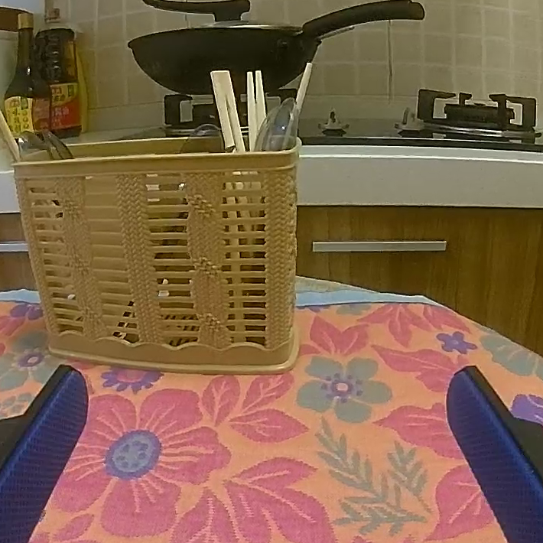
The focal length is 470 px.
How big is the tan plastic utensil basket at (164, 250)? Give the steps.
True span ≈ 16.2 cm
Opposite edges: (156, 368), (157, 139)
Apparent span = √((157 − 156)² + (368 − 139)²) = 229 px
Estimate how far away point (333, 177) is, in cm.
46.0
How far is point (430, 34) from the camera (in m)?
0.934
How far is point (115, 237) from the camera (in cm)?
27.8
